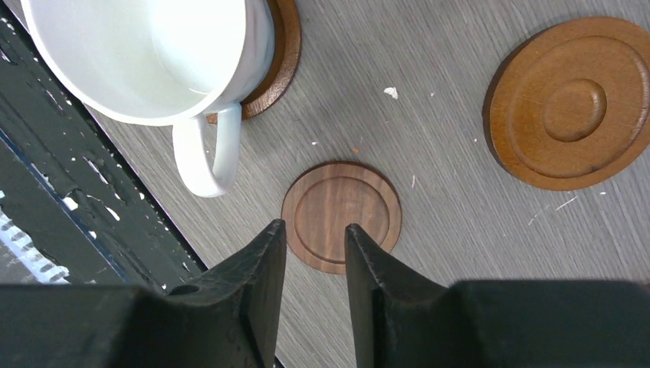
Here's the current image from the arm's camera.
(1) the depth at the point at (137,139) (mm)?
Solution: ~241 millimeters
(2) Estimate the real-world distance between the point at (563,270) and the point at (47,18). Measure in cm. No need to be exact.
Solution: ~35 centimeters
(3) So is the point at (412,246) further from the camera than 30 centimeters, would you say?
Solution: no
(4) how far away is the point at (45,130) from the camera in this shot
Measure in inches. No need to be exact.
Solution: ~9 inches
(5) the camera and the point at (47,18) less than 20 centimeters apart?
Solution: yes
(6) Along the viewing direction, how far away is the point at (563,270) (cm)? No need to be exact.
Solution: ~26 centimeters
